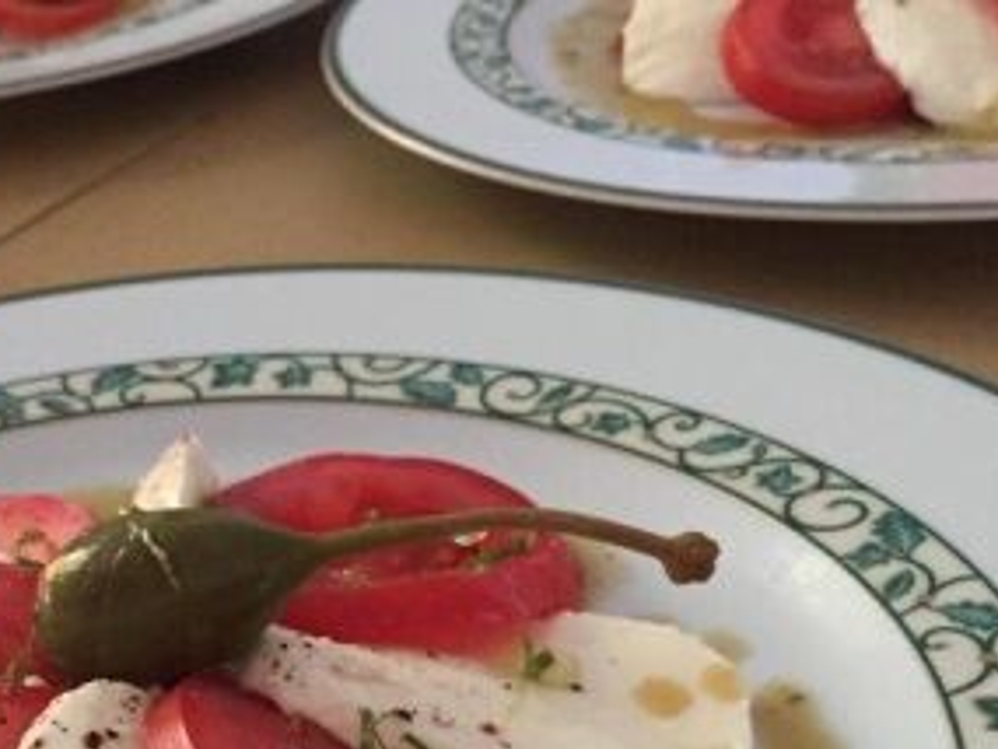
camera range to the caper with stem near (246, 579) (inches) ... 13.4
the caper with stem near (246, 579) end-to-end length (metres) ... 0.075
